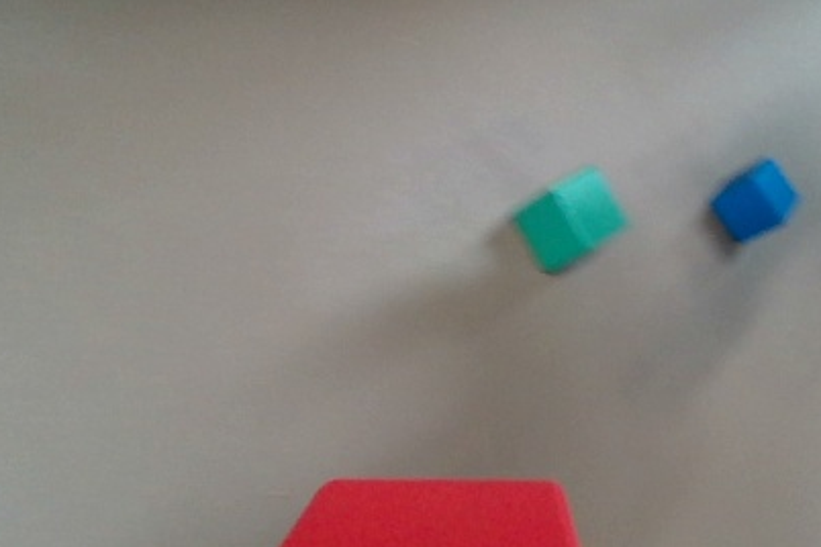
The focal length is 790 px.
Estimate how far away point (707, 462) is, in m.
0.611
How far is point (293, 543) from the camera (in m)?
0.129
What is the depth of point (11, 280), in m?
0.361
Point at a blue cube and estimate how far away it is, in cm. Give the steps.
Pixel: (756, 199)
Edges: (720, 225), (788, 180)
Size in the image = sqrt((788 - 720)^2 + (225 - 180)^2) = 82 px
True size ≈ 7.1 cm
Distance = focal length * true size / size in the image = 790 * 7.1 / 82 = 68.4 cm
